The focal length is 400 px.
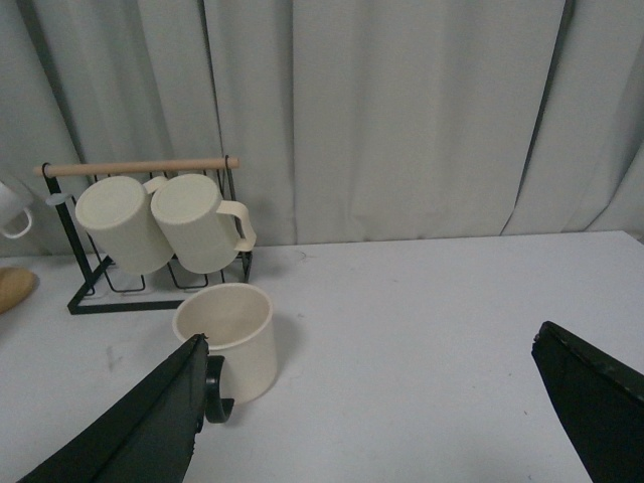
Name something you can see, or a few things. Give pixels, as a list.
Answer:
- cup [226,337]

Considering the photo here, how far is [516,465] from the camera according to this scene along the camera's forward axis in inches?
13.04

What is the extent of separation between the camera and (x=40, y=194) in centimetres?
56.1

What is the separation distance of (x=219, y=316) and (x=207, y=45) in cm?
30.7

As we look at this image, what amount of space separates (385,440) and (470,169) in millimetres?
386

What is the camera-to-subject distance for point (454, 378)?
16.16 inches

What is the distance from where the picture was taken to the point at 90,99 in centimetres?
48.7

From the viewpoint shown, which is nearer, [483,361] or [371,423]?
[371,423]

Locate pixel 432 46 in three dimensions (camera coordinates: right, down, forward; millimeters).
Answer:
(130, -237, 472)

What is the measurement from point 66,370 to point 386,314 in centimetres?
36.8

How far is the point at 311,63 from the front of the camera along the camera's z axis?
471 millimetres

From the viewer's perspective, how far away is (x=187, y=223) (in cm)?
41.4

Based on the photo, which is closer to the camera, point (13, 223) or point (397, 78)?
point (397, 78)

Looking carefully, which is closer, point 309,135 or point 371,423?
point 371,423

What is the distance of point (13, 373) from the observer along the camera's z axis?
43.1 cm

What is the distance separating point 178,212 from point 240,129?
0.16m

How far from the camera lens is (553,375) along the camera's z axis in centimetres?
9.3

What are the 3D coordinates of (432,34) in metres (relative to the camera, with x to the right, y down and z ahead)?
(0.128, -0.247, 0.465)
